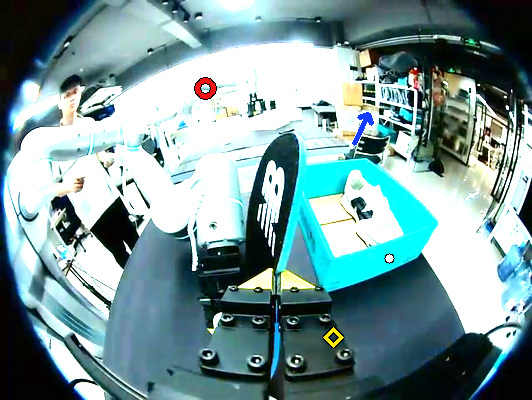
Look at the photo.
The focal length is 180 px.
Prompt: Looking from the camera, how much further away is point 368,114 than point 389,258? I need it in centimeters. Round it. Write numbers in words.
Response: one hundred eighty-two centimetres

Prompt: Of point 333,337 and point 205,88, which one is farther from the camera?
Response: point 205,88

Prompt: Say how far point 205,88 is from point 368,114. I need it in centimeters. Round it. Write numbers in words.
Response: two hundred twenty-seven centimetres

